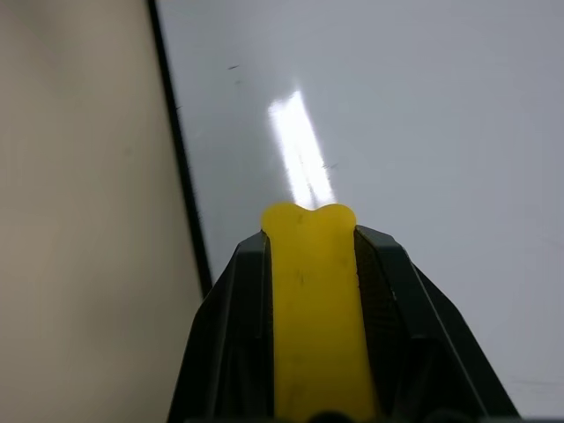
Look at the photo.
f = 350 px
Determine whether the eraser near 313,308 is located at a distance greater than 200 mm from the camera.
no
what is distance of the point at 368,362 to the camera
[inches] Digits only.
3.0
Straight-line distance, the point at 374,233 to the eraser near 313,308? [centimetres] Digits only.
2.5
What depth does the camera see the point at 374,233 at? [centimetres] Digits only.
9.0
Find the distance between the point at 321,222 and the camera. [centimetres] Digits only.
9.5
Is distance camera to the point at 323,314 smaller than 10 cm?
yes
